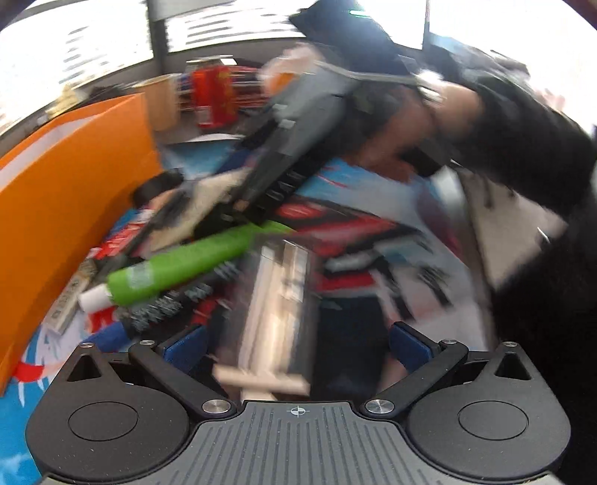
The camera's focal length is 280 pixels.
please estimate depth for point <440, 353>
Report lengths in inches. 3.2 inches
Which one's nearer, point <365, 84> or point <401, 314>? Point <365, 84>
is point <195, 225> closer than 20 inches to the camera
Write 1 for yes and 0 for no. 1
Depth estimate for point <171, 113>, please. Report lengths in inches. 15.9 inches
What's the 3D distance point <195, 225> to point <401, 314>? Report lengths in inches. 6.3 inches
Report the depth difference of point <166, 98> with respect to point <310, 81>. Report lengths in inches. 7.8 inches
